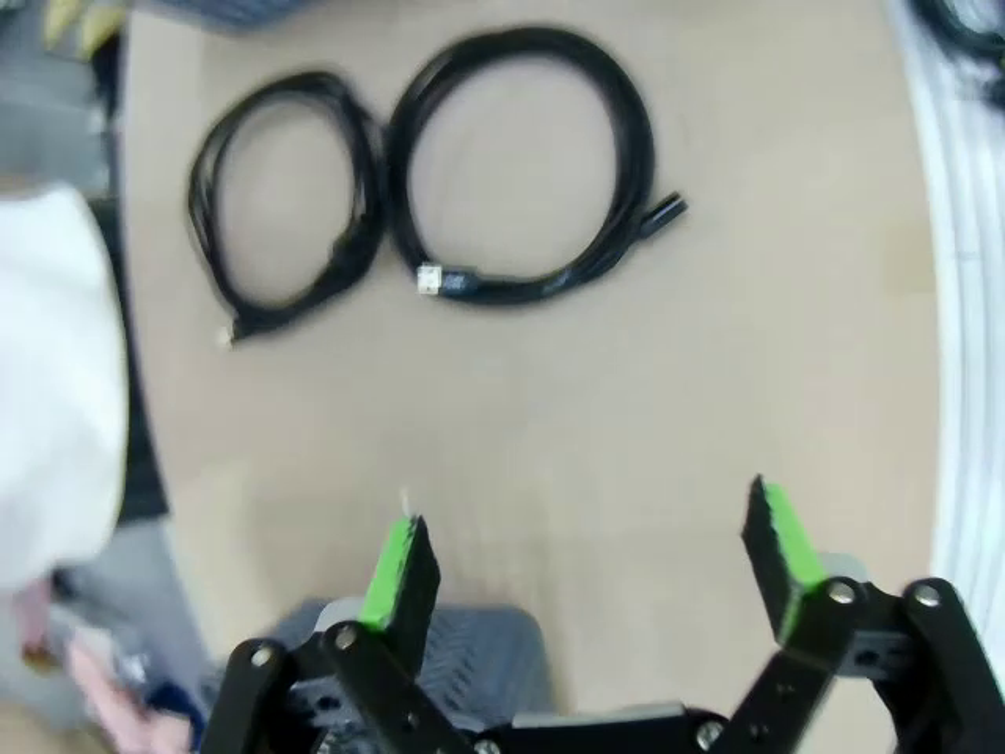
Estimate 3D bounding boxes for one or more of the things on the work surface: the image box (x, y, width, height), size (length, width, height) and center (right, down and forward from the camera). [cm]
1. coiled black cable: [386, 27, 300, 278], [16.5, 16.4, 2.1], [0.5, -12.6, 31.4] cm
2. coiled black cable: [188, 72, 197, 270], [17.0, 15.7, 2.0], [-14.9, -12.1, 35.6] cm

